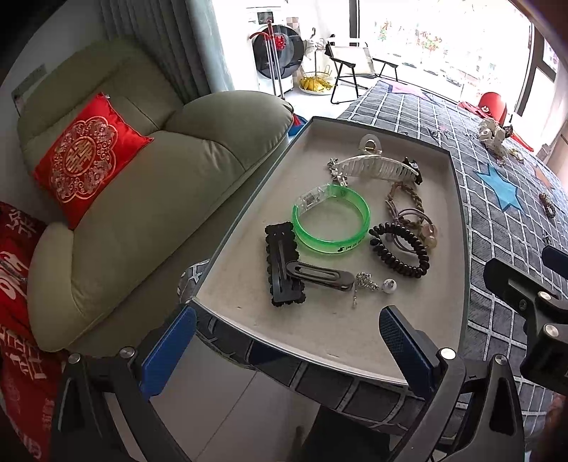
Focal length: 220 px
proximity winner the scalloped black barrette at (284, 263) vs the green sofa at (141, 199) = scalloped black barrette
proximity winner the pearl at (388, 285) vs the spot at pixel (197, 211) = pearl at (388, 285)
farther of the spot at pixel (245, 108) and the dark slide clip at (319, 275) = spot at pixel (245, 108)
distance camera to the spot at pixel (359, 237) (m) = 0.19
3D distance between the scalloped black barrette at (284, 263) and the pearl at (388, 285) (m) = 0.09
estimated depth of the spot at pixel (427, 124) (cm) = 33
